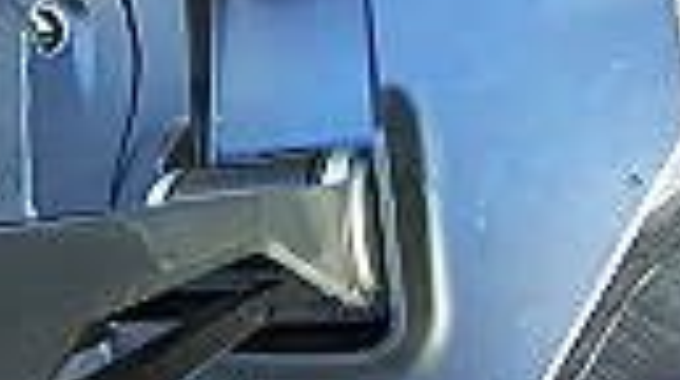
Input: Tell me the distance from the viewpoint to the spot at pixel (598, 255). Give it in inches. Answer in a sentence.
Output: Relative to the camera, the spot at pixel (598, 255) sits at a depth of 13.6 inches.
Input: Is it the case that the spot at pixel (519, 134) lies farther from the camera than the spot at pixel (86, 166)? True or false?
Output: false
Input: camera to the spot at pixel (34, 50) longer than camera to the spot at pixel (424, 282)? True or false?
Output: true
